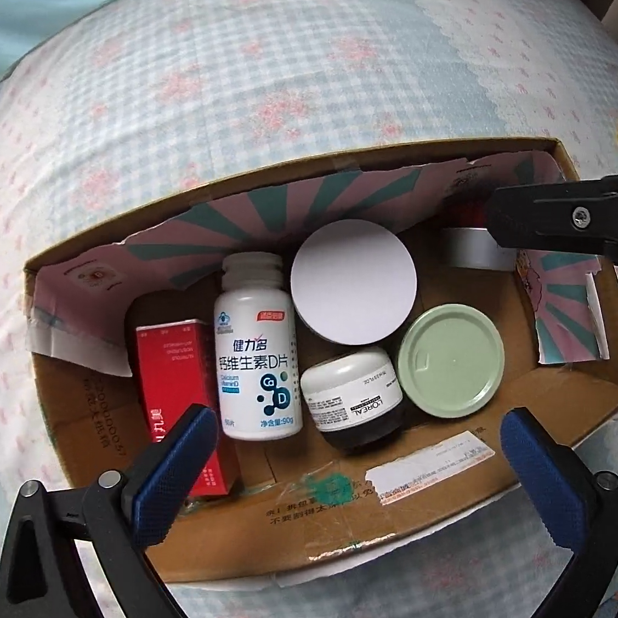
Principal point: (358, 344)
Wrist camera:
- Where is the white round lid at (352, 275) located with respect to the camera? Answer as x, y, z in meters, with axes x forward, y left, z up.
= (0.176, 0.004, 0.020)
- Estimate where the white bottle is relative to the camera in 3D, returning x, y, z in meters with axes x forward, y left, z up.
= (0.171, 0.055, -0.009)
